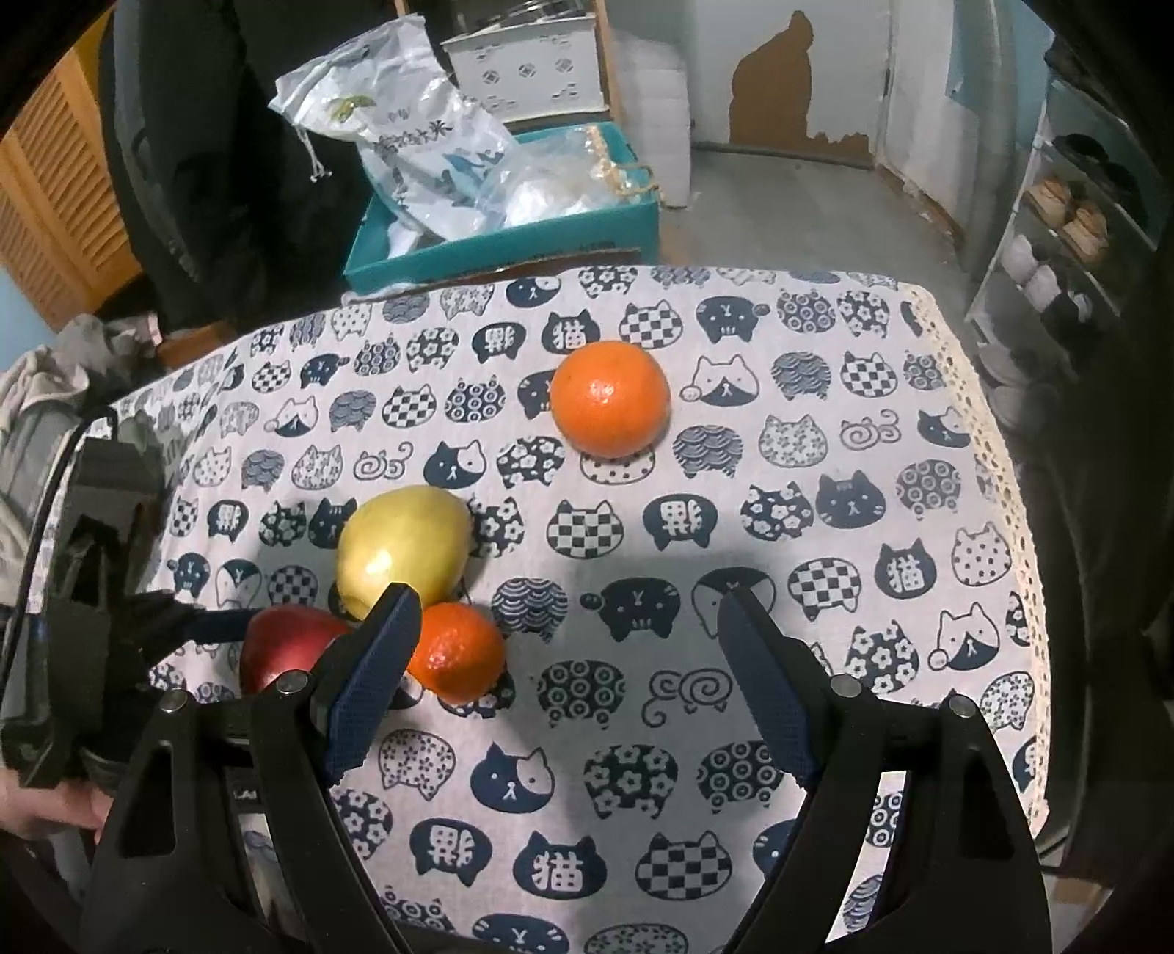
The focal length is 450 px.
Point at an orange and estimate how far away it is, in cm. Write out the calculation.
Position in the image: (609, 392)
Endpoints: (550, 399), (669, 399)
Size in pixels = 669 - 550 = 119 px
Actual size ~ 6.1 cm
Depth = focal length * actual size / size in pixels = 450 * 6.1 / 119 = 23.1 cm
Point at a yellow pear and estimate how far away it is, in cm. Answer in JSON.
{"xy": [409, 534], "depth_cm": 19.2}
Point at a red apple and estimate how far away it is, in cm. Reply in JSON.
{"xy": [287, 637], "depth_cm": 16.3}
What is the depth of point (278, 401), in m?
0.310
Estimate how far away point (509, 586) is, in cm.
23.2
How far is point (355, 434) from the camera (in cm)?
29.2
